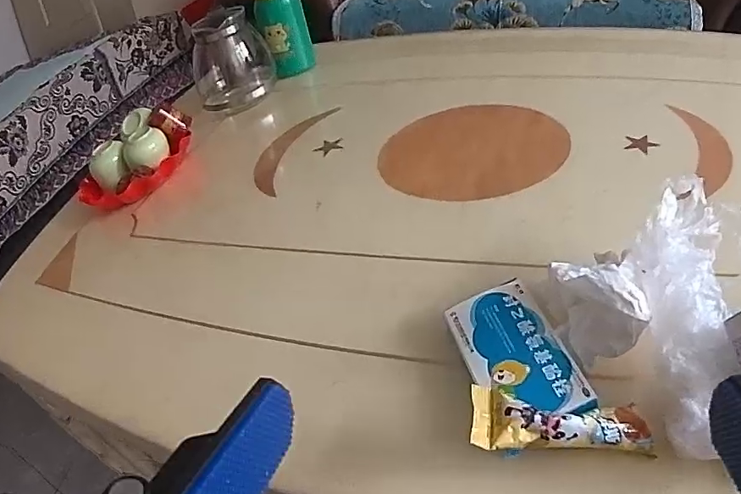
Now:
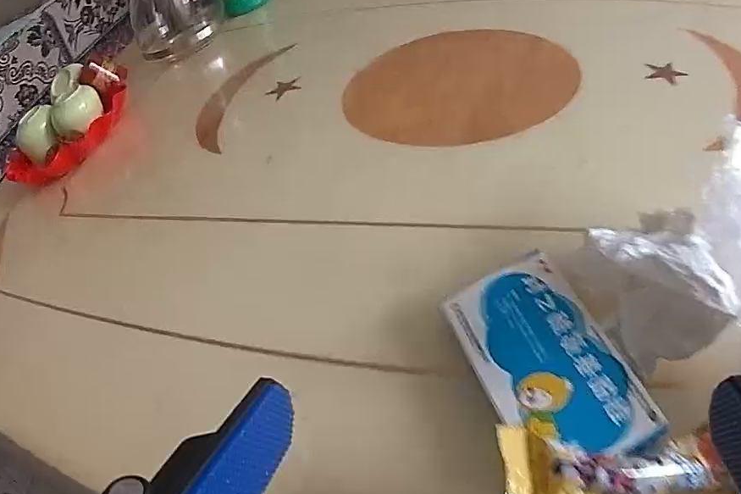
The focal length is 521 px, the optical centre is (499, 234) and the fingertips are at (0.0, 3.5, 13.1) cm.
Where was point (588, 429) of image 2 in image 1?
[538, 398]
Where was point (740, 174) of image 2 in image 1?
[665, 223]
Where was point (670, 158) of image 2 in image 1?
[632, 214]
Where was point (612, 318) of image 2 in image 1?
[564, 325]
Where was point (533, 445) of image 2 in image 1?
[495, 398]
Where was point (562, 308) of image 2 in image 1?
[529, 318]
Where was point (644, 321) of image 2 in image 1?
[585, 327]
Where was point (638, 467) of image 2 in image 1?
[566, 418]
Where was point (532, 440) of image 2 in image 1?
[494, 394]
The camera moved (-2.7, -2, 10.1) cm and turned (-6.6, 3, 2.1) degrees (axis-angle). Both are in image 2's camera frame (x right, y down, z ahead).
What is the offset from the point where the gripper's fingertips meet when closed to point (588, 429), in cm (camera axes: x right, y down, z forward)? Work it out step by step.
In image 1: (538, 398)
Lens distortion: small
Without the rotation = (538, 398) rotated by (6.6, -3, -2.1) degrees = (515, 333)
Disparity in y = 333 − 429 = -96 px
Pixels from centre = 333 − 234 = 99 px
Depth = (focal length × move down − pixels from centre × move ahead) ÷ disparity = (521 × (-2) − 99 × 10.1) ÷ (-96) = (-1042 − 999.9) ÷ (-96) = -2041.9 ÷ (-96) = 21.3 cm
Right of the camera ≈ 3.8 cm
Down from the camera ≈ 8.4 cm
Offset = (right, down, depth) − fingertips = (3.8, 8.4, 21.3) − (0.0, 3.5, 13.1) = (3.8, 4.9, 8.2) cm
Between the fingers? no
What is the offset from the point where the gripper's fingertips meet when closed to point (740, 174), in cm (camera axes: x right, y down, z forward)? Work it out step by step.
In image 1: (665, 223)
Lens distortion: too large to triangulate
Depth by eye ≈ 23.8 cm
Right of the camera ≈ 12.0 cm
Down from the camera ≈ -3.0 cm
Offset = (right, down, depth) − fingertips = (12.0, -3.0, 23.8) − (0.0, 3.5, 13.1) = (12.0, -6.5, 10.7) cm
Between the fingers? no
